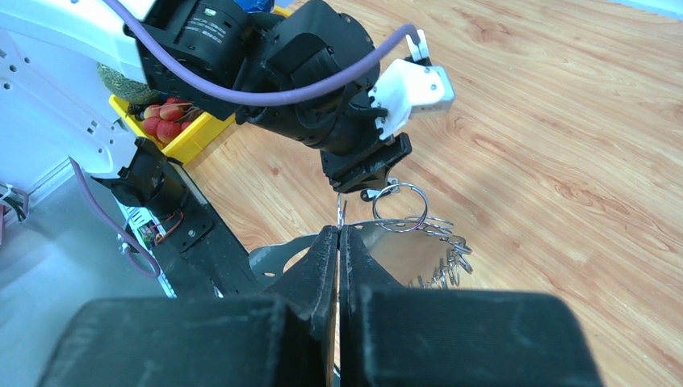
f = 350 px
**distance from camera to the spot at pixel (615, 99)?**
About 48.7 centimetres.

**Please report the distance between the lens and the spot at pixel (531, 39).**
Maybe 57.2 centimetres.

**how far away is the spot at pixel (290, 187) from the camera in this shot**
55.5 centimetres.

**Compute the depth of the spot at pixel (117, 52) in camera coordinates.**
Its depth is about 24.0 centimetres.

